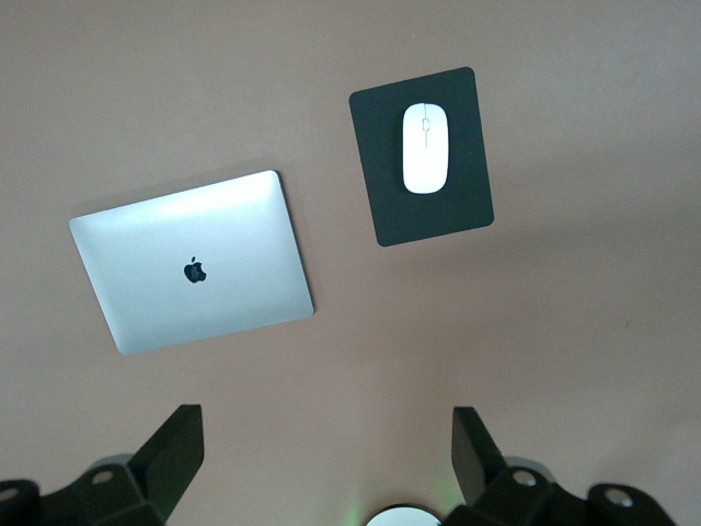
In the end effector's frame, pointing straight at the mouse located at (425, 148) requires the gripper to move up.
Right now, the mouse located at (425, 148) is 44.1 cm from the gripper tips.
